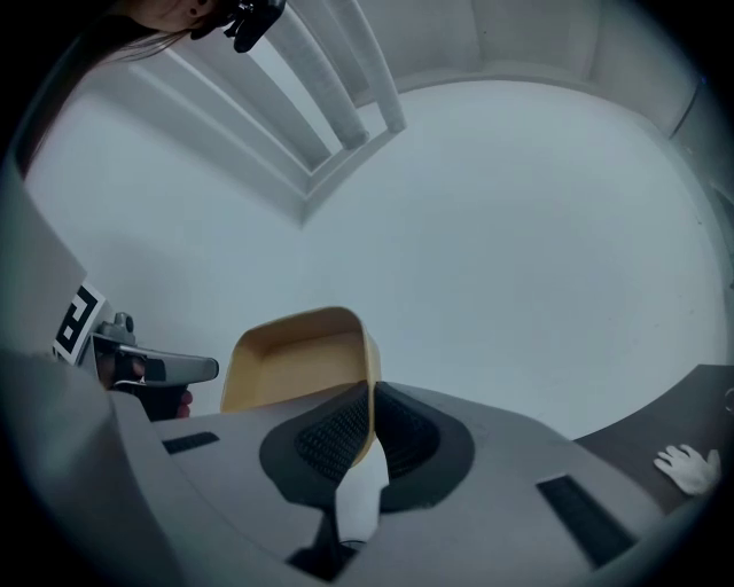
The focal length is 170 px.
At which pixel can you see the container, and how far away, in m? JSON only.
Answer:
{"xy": [297, 358], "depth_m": 0.159}

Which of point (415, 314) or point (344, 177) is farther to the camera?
point (344, 177)

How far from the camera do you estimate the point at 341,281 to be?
602 mm

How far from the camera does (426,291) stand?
1.573ft

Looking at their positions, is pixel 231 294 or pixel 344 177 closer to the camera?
pixel 231 294

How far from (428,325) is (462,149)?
702mm

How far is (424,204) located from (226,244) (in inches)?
25.97

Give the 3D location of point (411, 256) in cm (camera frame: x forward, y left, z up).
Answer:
(52.0, -13.0, 11.6)

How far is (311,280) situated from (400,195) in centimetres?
47.0

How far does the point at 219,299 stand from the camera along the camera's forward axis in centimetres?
42.0

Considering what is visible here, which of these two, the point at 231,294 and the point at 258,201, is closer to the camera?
the point at 231,294

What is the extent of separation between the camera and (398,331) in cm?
48.7

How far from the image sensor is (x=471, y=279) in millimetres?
435

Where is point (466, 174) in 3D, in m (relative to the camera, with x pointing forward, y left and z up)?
(0.500, -0.347, 0.426)

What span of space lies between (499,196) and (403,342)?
56.1cm

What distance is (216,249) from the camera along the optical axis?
0.41 metres

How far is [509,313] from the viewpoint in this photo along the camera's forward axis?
0.38 metres

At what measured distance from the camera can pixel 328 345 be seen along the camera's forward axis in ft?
0.51
